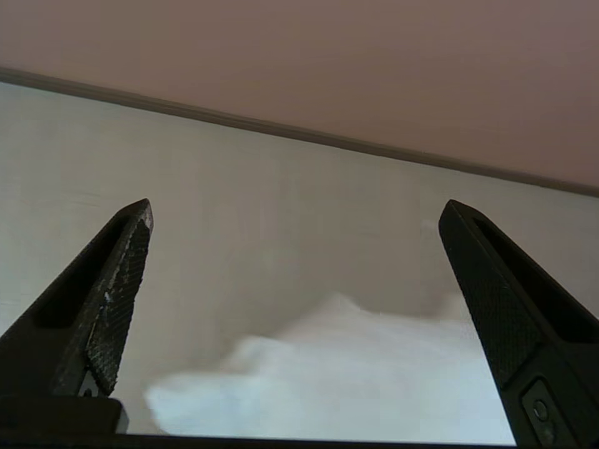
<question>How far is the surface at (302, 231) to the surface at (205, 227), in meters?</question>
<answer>The distance from the surface at (302, 231) to the surface at (205, 227) is 0.235 m.</answer>
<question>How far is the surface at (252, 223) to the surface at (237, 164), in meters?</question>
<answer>The distance from the surface at (252, 223) to the surface at (237, 164) is 0.166 m.</answer>
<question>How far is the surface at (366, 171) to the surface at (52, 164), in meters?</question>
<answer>The distance from the surface at (366, 171) to the surface at (52, 164) is 0.760 m.</answer>
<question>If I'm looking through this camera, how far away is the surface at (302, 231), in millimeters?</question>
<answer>Relative to the camera, the surface at (302, 231) sits at a depth of 997 mm.</answer>
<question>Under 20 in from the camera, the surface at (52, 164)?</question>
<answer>no</answer>
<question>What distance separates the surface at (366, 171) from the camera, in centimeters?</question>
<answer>Measured from the camera, the surface at (366, 171) is 108.1 cm away.</answer>
